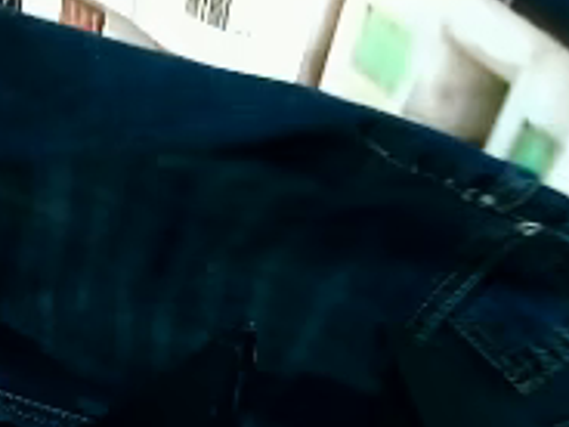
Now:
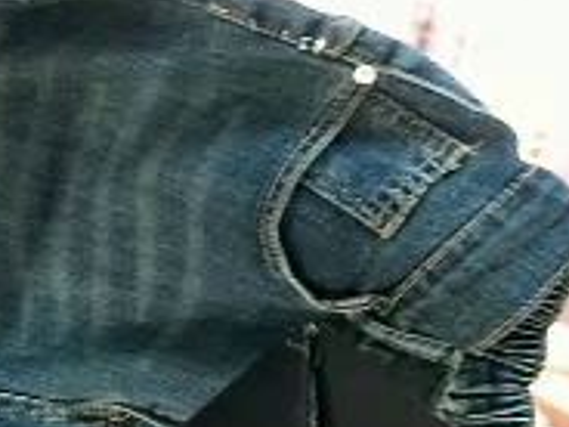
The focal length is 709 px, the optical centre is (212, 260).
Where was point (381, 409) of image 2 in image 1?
on the gripper
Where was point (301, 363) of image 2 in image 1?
on the gripper
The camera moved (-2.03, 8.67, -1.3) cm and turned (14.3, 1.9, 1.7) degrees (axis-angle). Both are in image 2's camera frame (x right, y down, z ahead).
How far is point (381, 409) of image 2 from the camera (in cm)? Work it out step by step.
Match in image 1: it moves with the camera, so can't triangulate
Depth ≈ 11.7 cm
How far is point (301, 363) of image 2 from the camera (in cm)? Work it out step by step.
Match in image 1: it moves with the camera, so can't triangulate
Depth ≈ 13.9 cm
